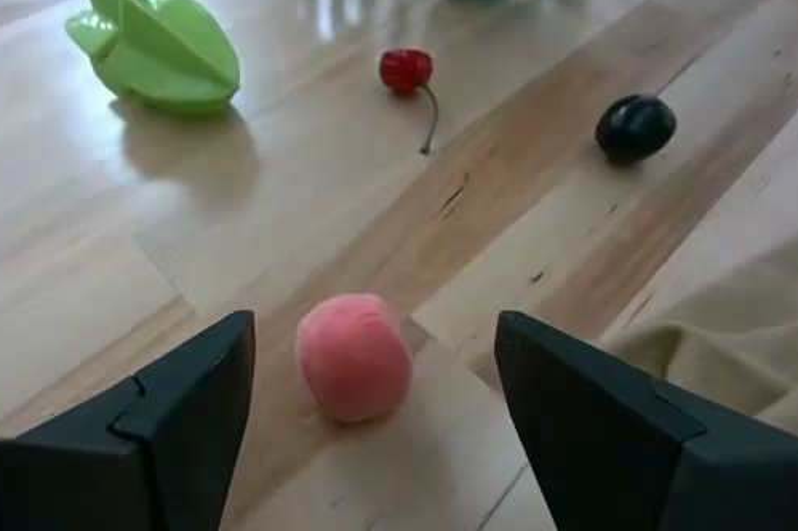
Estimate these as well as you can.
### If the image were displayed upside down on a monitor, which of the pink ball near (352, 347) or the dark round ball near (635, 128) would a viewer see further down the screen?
The dark round ball

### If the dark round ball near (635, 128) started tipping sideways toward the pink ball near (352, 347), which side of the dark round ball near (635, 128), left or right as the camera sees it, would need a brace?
Left

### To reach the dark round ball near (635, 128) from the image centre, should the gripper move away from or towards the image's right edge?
Towards

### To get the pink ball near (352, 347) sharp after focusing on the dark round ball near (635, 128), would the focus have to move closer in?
Yes

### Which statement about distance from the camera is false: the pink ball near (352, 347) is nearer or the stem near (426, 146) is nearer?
The stem is nearer

